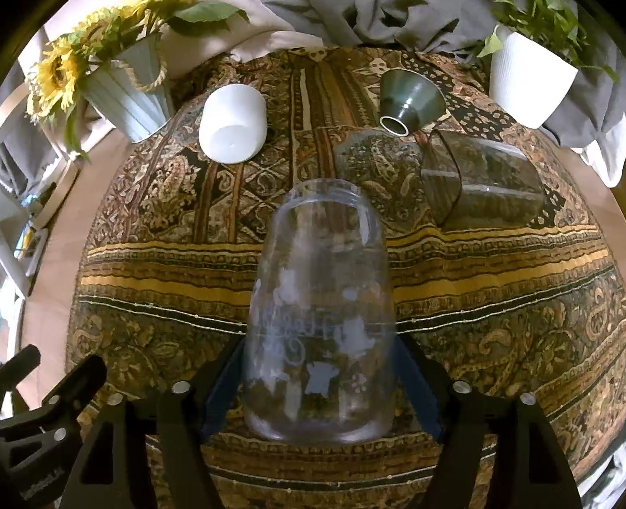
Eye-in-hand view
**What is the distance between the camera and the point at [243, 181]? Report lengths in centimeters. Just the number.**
21.8

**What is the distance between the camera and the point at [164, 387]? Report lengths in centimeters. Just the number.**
13.8

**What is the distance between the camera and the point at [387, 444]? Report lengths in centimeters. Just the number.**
11.0

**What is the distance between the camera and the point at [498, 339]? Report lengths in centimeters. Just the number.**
12.9

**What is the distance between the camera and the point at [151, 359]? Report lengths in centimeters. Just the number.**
14.9

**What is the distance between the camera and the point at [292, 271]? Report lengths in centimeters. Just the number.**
10.4

